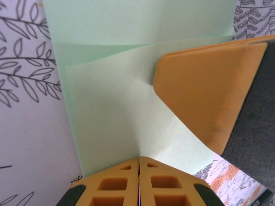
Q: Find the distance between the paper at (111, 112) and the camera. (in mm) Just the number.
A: 72
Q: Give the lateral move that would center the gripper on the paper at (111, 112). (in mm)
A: left: 12
